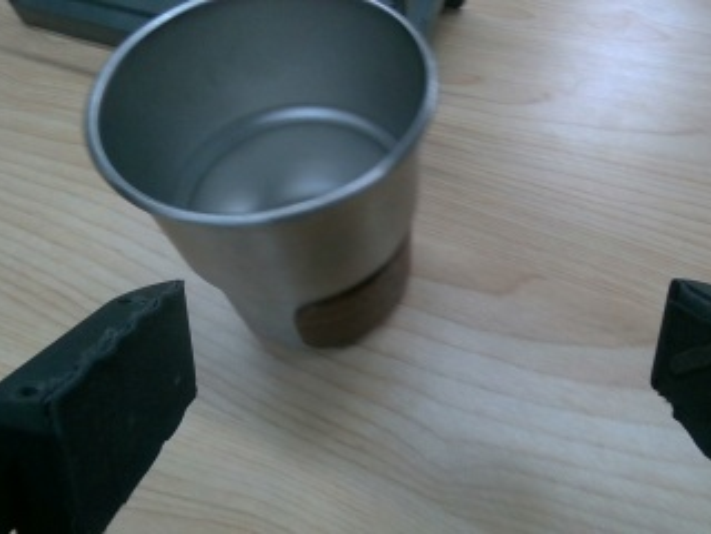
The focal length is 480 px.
Identify the one closer to the camera: pixel x=234, y=228 or pixel x=445, y=428. Answer: pixel x=234, y=228
What distance is pixel x=389, y=370 from the camera at (millimetres)? Answer: 160 mm
Could you estimate how far pixel x=65, y=254 is from the camera (millimetres)? Answer: 197 mm
How far back from the lens is pixel x=529, y=419 (millimetres)? Answer: 147 mm
Are the camera and pixel x=603, y=323 separated by more than 70 mm? Return a boolean. Answer: true
